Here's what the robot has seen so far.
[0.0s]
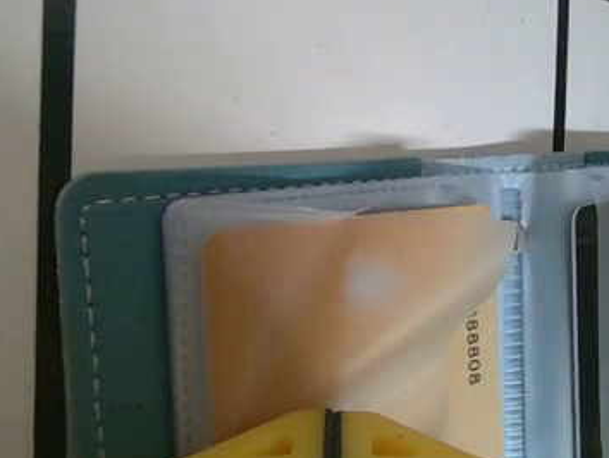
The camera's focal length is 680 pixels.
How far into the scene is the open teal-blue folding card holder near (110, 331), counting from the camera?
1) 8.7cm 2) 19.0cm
1)
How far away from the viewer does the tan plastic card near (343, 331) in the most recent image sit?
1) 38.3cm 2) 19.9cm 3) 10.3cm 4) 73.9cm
3)
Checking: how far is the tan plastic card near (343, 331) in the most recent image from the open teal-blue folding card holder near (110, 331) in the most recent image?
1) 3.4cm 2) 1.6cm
1)
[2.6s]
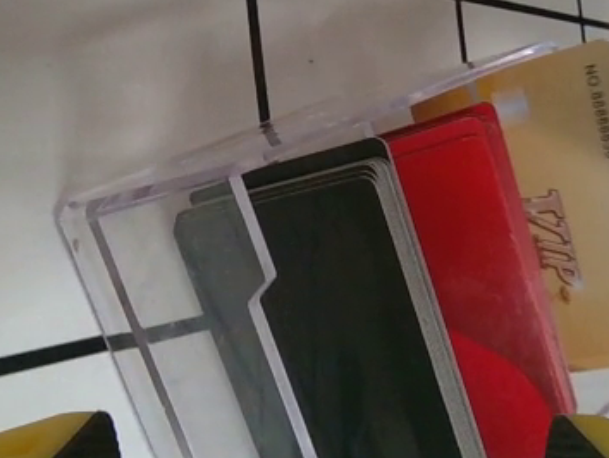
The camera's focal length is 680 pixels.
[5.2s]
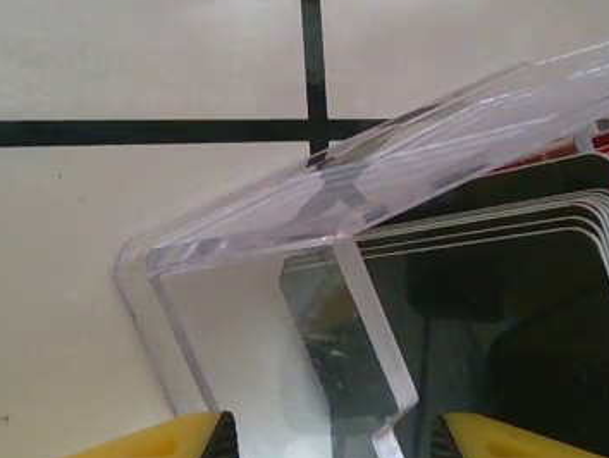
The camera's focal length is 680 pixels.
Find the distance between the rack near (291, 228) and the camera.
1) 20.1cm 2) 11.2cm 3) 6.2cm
2)
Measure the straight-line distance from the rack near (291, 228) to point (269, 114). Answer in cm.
2.2cm.
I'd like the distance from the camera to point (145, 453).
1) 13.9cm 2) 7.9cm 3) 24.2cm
2)
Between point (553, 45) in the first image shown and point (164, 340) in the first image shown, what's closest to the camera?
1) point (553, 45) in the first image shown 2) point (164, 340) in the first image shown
2)
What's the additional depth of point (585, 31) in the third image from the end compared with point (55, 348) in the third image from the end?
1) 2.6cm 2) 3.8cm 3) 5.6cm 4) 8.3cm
3)
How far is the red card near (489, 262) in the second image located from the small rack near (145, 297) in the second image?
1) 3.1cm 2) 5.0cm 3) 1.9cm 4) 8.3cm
4)
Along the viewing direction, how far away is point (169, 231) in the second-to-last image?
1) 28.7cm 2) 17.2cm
2)
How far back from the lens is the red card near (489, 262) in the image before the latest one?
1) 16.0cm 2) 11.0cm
1)
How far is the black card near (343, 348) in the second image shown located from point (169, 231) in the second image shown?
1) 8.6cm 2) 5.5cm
2)
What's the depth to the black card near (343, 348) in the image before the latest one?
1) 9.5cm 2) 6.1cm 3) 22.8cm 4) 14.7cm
4)
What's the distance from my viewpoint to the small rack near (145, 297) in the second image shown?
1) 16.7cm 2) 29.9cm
1)
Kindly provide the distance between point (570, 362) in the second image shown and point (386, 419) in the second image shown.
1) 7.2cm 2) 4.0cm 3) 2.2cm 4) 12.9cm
1)
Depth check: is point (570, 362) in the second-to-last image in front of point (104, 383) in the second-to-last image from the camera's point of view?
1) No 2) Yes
1)
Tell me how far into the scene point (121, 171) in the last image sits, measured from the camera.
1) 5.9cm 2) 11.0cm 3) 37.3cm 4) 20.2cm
2)
